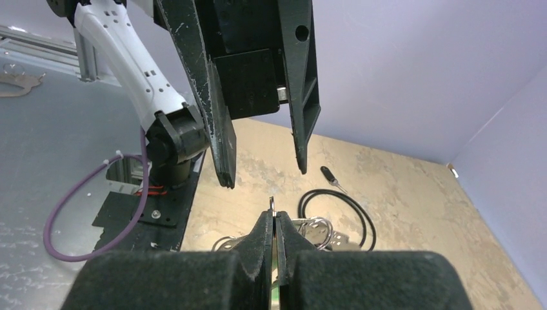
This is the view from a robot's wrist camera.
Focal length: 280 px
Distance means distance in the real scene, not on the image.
Distance between the spot at 319,175 and the spot at 484,244 please
A rough figure will do. Spell it out.
=> Forty-one centimetres.
Distance between the spot at 386,224 and the spot at 269,41 please
A rough figure will do. Spell it out.
=> Fifty-two centimetres.
Distance between the spot at 31,270 and the spot at 8,170 please
A rough figure will do. Spell it out.
=> Eighteen centimetres.
Estimate how far from the lens the spot at 386,224 is. A rough figure will do. Spell it out.
=> Fifty-nine centimetres.
Determine whether the spot at 8,170 is located at a distance greater than 84 centimetres from the camera. Return a boolean.
=> False
What's the camera depth reading for the spot at 263,72? A rough figure will do. Spell it out.
=> Nineteen centimetres.
I need to know: is the spot at 269,41 nearer the camera than the spot at 484,244 is? Return a boolean.
=> True
How far does the camera sit from the spot at 31,270? A rough figure will do. Spell it out.
=> Thirty-four centimetres.
